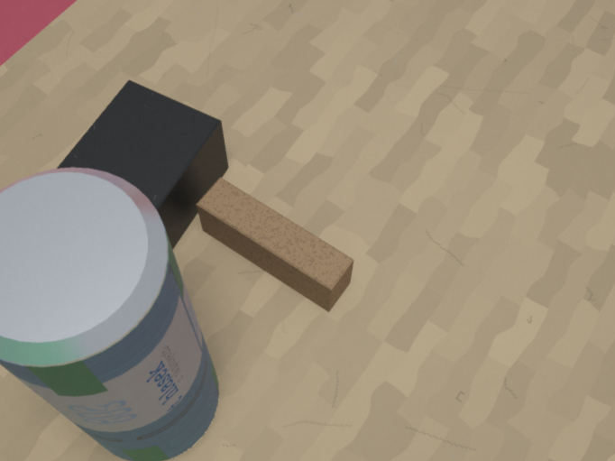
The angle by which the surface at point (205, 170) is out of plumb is 0°.
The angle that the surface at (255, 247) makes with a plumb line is 1°.
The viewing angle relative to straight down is 28°.
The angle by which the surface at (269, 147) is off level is 0°.
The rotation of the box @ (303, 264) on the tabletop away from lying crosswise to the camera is 35°.
